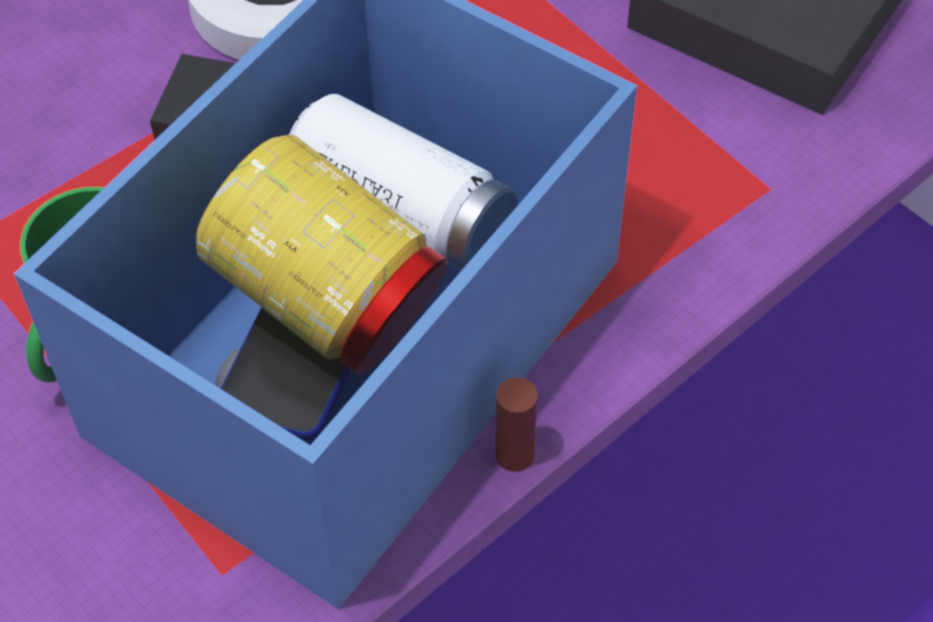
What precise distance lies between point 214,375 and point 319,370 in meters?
0.111

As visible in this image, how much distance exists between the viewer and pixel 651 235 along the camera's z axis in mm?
1077

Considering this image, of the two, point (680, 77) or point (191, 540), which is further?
point (680, 77)

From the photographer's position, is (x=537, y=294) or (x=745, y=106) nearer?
(x=537, y=294)

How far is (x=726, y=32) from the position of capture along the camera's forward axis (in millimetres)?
1130

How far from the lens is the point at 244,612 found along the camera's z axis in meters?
0.926

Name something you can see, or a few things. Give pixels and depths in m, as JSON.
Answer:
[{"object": "jar", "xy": [410, 176], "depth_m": 0.936}]

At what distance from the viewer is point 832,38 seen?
3.677 ft

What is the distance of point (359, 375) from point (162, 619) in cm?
19.4

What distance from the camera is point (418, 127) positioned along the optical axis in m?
1.080

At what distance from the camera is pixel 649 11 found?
1159mm

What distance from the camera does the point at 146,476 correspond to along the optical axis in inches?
38.12

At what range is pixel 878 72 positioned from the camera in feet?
3.803

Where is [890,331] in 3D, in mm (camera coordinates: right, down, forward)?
(554, 27, 2115)

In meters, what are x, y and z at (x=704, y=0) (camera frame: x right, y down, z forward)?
(0.168, -0.219, 1.143)

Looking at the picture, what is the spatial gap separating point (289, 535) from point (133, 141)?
36.7 centimetres

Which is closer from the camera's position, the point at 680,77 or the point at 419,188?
the point at 419,188

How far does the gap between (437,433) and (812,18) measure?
1.410ft
